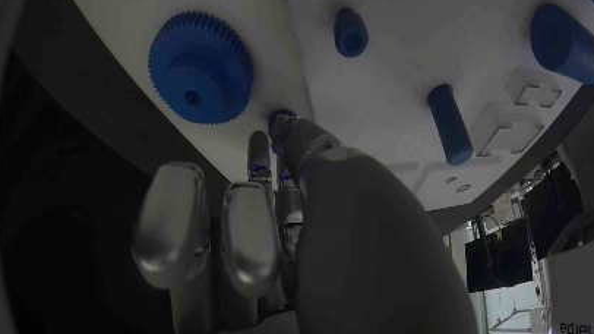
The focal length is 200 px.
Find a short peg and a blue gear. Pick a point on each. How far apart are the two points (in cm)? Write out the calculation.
Short peg: at (350, 31), depth ≈ 6.2 cm
Blue gear: at (199, 62), depth ≈ 7.6 cm
Offset across the image ≈ 6.8 cm
Depth offset = 7.6 - 6.2 = 1.4 cm
Total distance = √(offset across the image² + depth offset²) = √(6.8² + 1.4²) = 6.9 cm
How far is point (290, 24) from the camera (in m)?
0.083
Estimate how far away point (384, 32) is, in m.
0.076
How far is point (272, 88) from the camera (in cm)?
11.5
